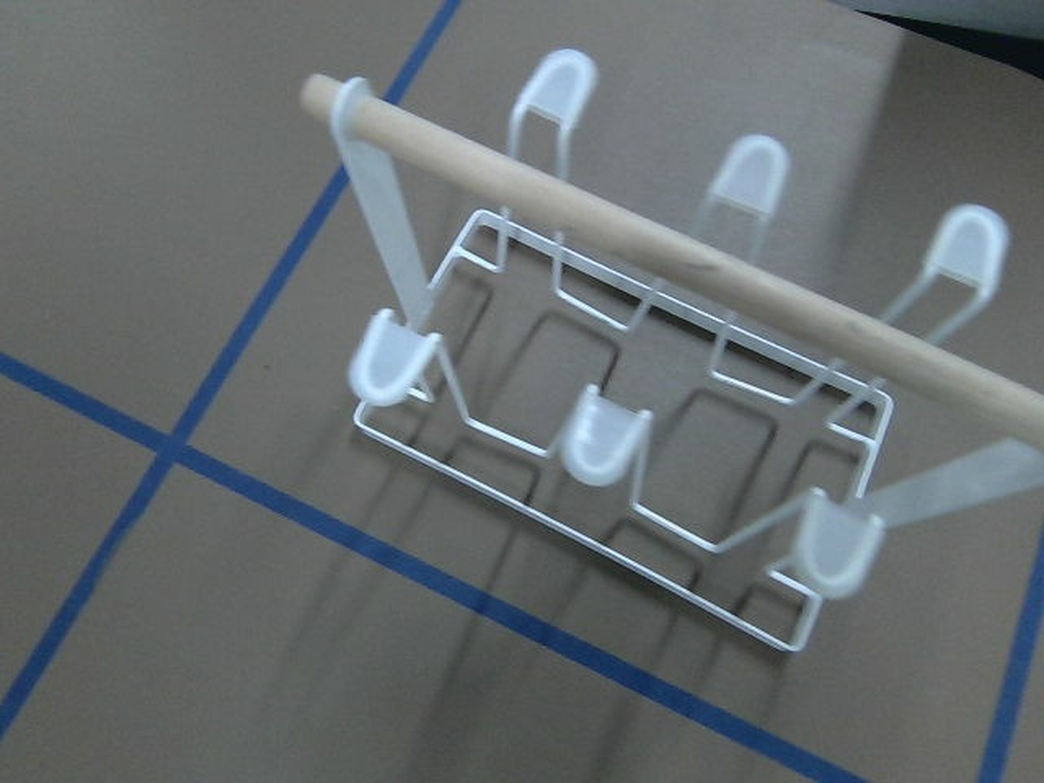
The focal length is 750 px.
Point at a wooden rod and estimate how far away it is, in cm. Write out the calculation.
Pixel: (948, 379)
Opposite edges: (694, 291), (713, 248)
Span in pixels = √((713 − 694)² + (291 − 248)²) = 47 px
Physical span ≈ 1.3 cm
Depth = focal length × physical span ÷ span in pixels = 750 × 1.3 ÷ 47 = 20.7 cm
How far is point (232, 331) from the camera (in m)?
0.389
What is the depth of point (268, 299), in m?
0.394
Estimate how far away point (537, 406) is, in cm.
37.3
